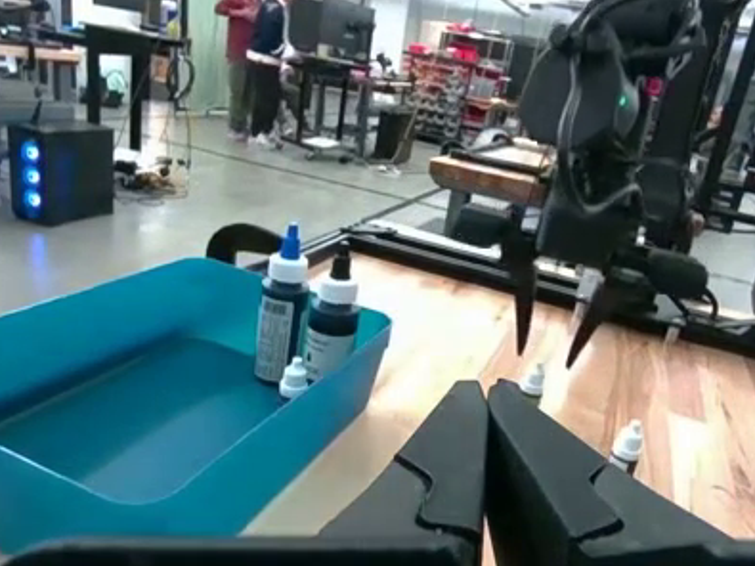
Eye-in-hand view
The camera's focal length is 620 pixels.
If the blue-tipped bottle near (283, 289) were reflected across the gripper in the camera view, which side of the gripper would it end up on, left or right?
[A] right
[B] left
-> A
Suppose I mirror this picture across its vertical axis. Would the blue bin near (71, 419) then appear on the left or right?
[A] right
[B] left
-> A
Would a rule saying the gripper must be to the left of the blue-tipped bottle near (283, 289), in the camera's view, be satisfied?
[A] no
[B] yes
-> A
